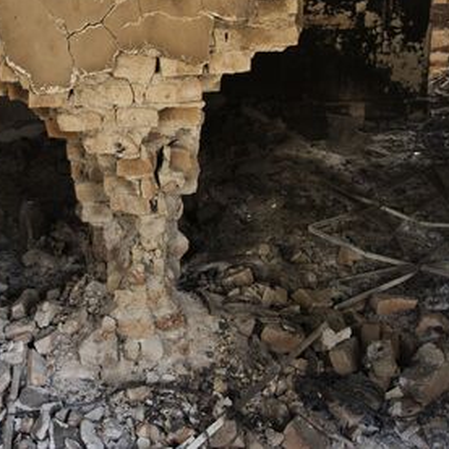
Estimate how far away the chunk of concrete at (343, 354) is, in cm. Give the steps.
Endpoints: (346, 339), (346, 375)
Physical span: about 18.1 cm
Span in the image = 375 - 339 = 36 px
Focal length: about 690 px
Depth = focal length * physical span / span in the image = 690 * 18.1 / 36 = 346.9 cm
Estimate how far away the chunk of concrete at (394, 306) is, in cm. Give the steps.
Endpoints: (369, 304), (418, 304)
Physical span: about 27.0 cm
Span in the image = 418 - 369 = 49 px
Depth = focal length * physical span / span in the image = 690 * 27.0 / 49 = 380.2 cm
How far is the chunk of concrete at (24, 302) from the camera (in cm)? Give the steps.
Endpoints: (36, 289), (12, 319)
Physical span: about 21.4 cm
Span in the image = sqrt((36 - 12)^2 + (319 - 289)^2) = 38 px
Depth = focal length * physical span / span in the image = 690 * 21.4 / 38 = 388.6 cm
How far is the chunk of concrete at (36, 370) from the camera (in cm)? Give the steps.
Endpoints: (34, 350), (36, 386)
Physical span: about 18.2 cm
Span in the image = sqrt((36 - 34)^2 + (386 - 350)^2) = 36 px
Depth = focal length * physical span / span in the image = 690 * 18.2 / 36 = 348.8 cm
